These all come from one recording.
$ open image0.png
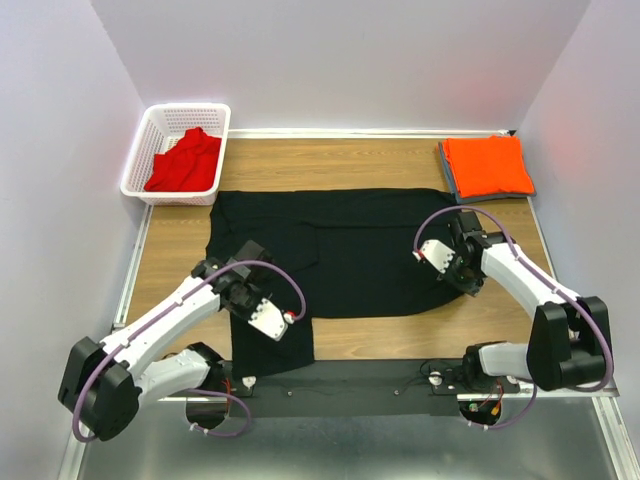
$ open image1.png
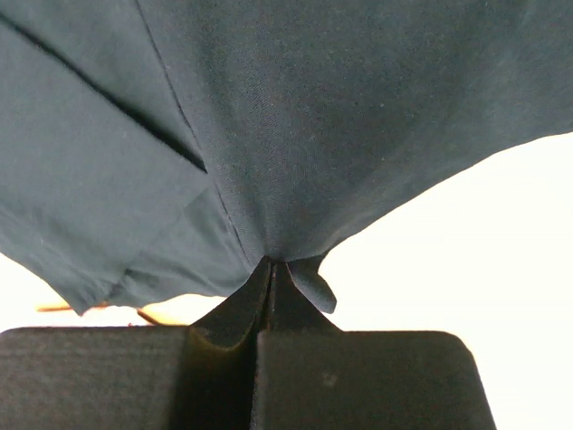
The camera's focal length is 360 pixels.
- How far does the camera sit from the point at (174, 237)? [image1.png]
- about 0.266 m
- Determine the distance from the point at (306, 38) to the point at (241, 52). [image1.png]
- about 0.028 m
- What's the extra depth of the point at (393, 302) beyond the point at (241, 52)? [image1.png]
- about 0.142 m
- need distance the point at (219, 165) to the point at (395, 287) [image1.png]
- about 0.165 m
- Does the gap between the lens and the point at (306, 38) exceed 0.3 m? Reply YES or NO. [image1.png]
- NO
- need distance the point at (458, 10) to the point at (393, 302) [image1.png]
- about 0.219 m
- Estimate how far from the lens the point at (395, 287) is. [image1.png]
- about 0.269 m
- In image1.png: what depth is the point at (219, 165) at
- about 0.186 m
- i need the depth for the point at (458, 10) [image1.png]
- about 0.125 m
